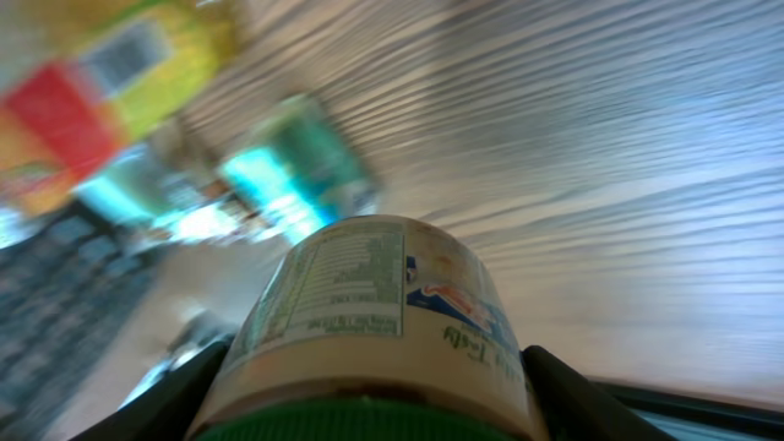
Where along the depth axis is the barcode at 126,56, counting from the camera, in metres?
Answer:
Looks like 0.138 m.
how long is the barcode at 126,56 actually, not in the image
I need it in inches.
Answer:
Somewhere around 1.1 in.
